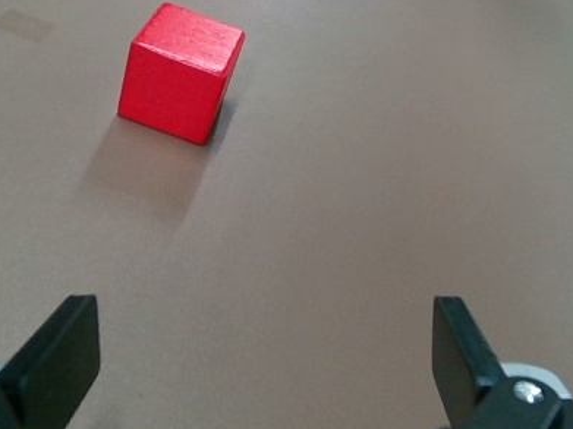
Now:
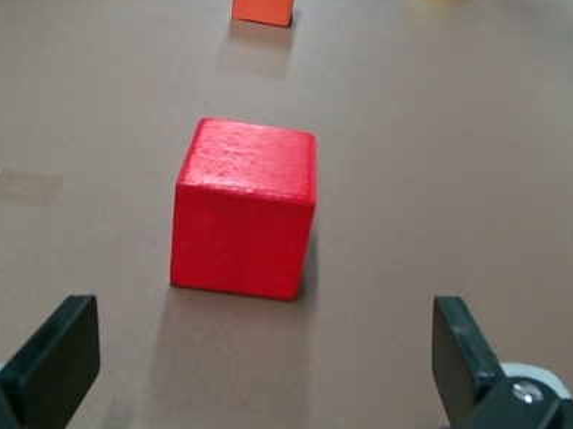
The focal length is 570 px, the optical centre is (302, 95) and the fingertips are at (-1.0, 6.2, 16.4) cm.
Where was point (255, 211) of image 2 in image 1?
[183, 74]
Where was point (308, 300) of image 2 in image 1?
[212, 147]
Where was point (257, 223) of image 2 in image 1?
[183, 83]
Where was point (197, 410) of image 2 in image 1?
[114, 190]
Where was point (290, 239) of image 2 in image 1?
[205, 100]
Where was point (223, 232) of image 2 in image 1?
[158, 85]
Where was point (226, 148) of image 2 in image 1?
[175, 27]
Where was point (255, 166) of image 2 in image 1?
[192, 43]
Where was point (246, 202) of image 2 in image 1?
[177, 66]
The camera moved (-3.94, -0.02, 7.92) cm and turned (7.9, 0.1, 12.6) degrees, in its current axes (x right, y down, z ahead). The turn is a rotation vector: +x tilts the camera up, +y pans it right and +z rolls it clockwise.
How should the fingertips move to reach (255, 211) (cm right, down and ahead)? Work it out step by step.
Match in image 1: (183, 74)
Lens distortion: small
Without the rotation = (183, 74) rotated by (-7.9, -0.1, -12.6) degrees = (188, 179)
Disparity in x = 188 - 255 = -67 px
Pixels from centre = 188 - 302 = -114 px
Depth = (focal length * move right - pixels from centre * move ahead) / disparity = (570 * (-3.94) - (-114) * 7.92) / (-67) = (-2245.8 - (-902.88)) / (-67) = -1342.92 / (-67) = 20.0 cm
Right of the camera = (x - centre x) * depth / focal length = (255 - 302) * 20.0 / 570 = -1.6 cm
Down from the camera = (y - centre y) * depth / focal length = (211 - 95) * 20.0 / 570 = 4.1 cm
From the fingertips = (right, down, depth) - fingertips = (-1.6, 4.1, 20.0) - (-1.0, 6.2, 16.4) = (-0.6, -2.1, 3.6) cm
Between the fingers? no
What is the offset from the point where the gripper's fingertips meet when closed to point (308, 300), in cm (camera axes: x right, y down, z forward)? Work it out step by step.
Match in image 1: (212, 147)
Lens distortion: small
Without the rotation = (212, 147) rotated by (-7.9, -0.1, -12.6) degrees = (231, 246)
Disparity in x = 231 - 308 = -77 px
Pixels from centre = 231 - 302 = -71 px
Depth = (focal length * move right - pixels from centre * move ahead) / disparity = (570 * (-3.94) - (-71) * 7.92) / (-77) = (-2245.8 - (-562.32)) / (-77) = -1683.48 / (-77) = 21.9 cm
Right of the camera = (x - centre x) * depth / focal length = (308 - 302) * 21.9 / 570 = 0.2 cm
Down from the camera = (y - centre y) * depth / focal length = (300 - 95) * 21.9 / 570 = 7.9 cm
From the fingertips = (right, down, depth) - fingertips = (0.2, 7.9, 21.9) - (-1.0, 6.2, 16.4) = (1.2, 1.7, 5.5) cm
Between the fingers? no
